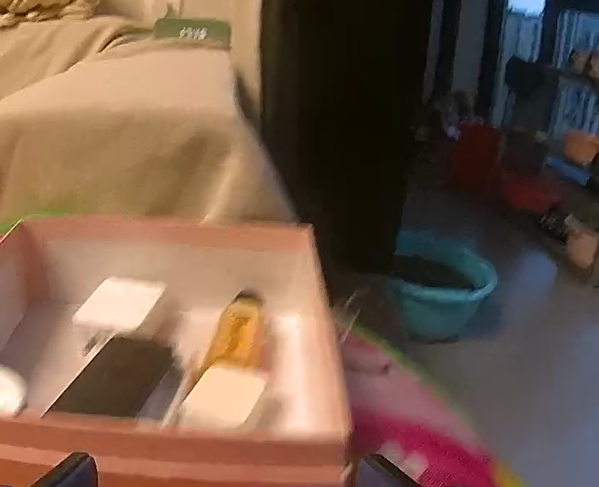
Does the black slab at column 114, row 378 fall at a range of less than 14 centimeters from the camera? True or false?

false

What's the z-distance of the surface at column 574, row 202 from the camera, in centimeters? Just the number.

222.9

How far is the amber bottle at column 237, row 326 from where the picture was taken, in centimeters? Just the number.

31.3

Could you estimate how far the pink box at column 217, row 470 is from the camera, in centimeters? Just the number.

17.8

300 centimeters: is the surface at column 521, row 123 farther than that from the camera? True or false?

false

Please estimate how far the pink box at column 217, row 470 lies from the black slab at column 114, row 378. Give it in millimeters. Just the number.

100

